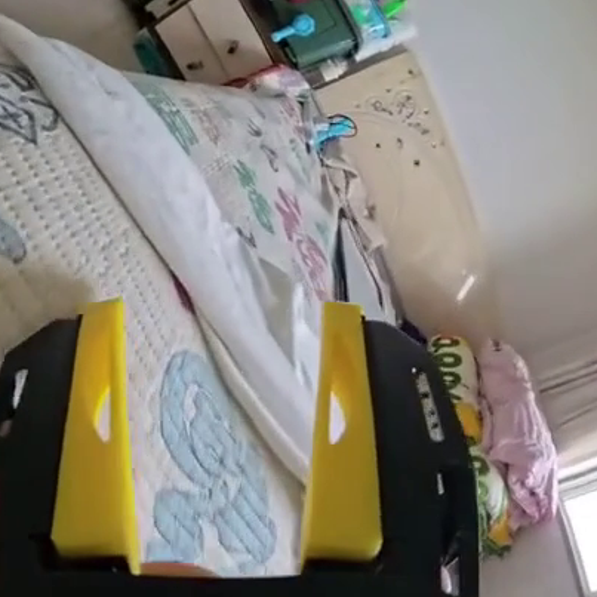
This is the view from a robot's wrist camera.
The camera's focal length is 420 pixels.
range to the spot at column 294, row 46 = 2.0 m
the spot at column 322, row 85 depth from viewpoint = 2.3 m
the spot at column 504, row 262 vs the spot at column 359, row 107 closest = The spot at column 359, row 107
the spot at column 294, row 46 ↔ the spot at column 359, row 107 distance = 0.6 m
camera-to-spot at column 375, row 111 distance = 2.4 m
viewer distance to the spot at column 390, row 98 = 2.3 m
